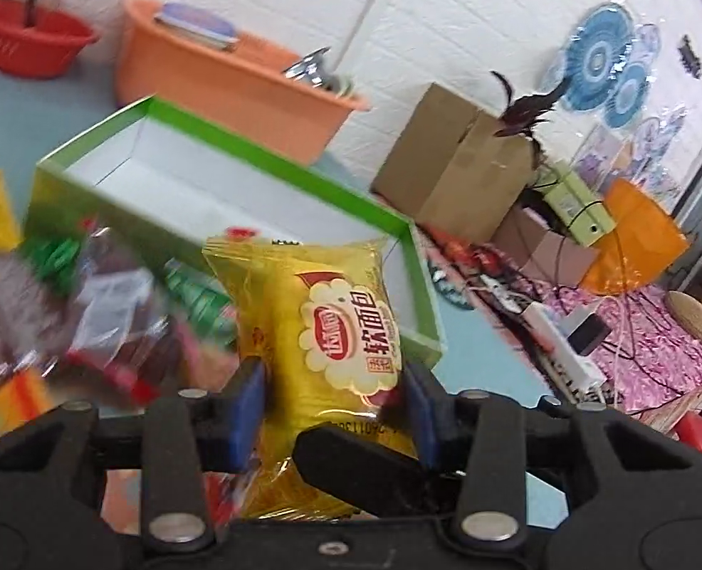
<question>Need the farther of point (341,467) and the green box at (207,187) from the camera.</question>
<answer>My answer is the green box at (207,187).</answer>
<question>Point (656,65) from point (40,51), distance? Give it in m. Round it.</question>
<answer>It comes to 1.52 m.</answer>
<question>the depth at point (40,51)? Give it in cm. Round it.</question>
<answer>About 47 cm.</answer>
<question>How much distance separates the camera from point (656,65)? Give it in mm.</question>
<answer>1269 mm or so.</answer>
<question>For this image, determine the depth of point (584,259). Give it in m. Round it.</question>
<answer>1.18 m, roughly.</answer>
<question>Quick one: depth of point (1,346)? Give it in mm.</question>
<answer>Its depth is about 201 mm.</answer>
